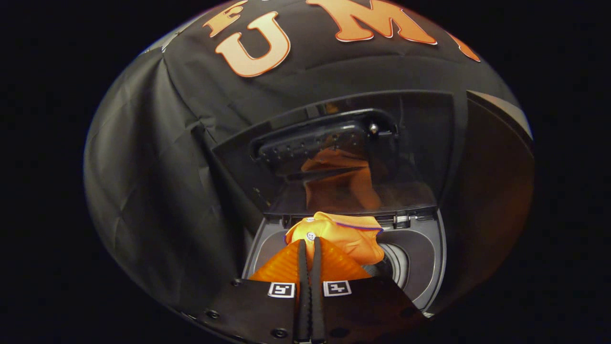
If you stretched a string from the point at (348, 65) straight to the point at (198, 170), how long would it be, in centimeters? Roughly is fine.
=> 74 cm
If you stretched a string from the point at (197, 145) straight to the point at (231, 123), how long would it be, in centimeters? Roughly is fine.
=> 20 cm
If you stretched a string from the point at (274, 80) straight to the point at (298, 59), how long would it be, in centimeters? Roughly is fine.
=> 13 cm
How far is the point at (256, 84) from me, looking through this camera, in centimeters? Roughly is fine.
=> 48 cm
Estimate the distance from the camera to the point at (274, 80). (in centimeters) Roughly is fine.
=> 46 cm
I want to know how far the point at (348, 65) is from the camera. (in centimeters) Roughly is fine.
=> 36 cm
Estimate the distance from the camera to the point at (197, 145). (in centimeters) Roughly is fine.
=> 54 cm
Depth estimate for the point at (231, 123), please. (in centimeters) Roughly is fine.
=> 61 cm
